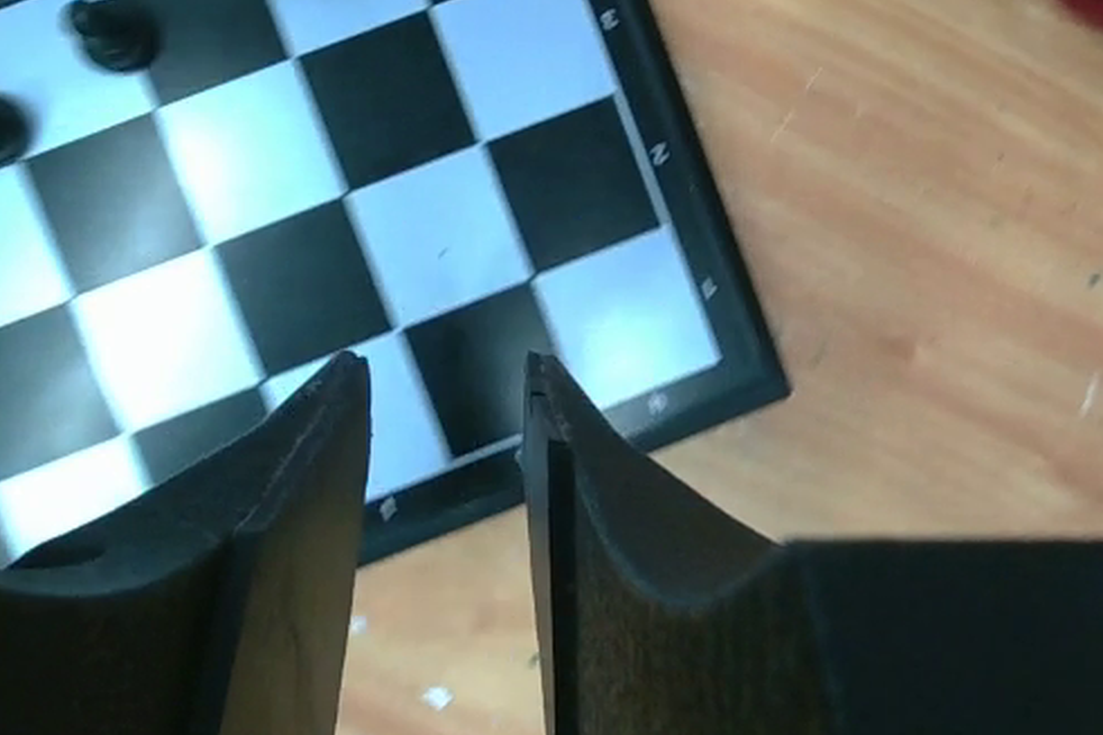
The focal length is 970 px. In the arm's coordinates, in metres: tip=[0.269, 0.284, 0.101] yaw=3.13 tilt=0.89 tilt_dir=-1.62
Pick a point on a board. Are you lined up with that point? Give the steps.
Board: pixel (212, 52)
Where the gripper would land if lowered vertically: (443, 347)
Error right in the picture ≈ -0.050 m
Error up in the picture ≈ 0.063 m
Picture right, in the arm's axes = (cos(yaw), sin(yaw)) = (cos(3.13), sin(3.13)) = (-1.000, 0.012)
Picture up, in the arm's axes = (-sin(yaw), cos(yaw)) = (-0.012, -1.000)
Move = error right × picture right + error up × picture up = -0.050 × (-1.000, 0.012) + 0.063 × (-0.012, -1.000) = (0.049, -0.064) m
Target = tip + move = (0.269, 0.284) + (0.049, -0.064) = (0.318, 0.220) m
Length of the move = √(0.049² + (-0.064)²) = 0.081 m
Lined up (within 0.02 m)? 0.081 ≥ 0.02, so no
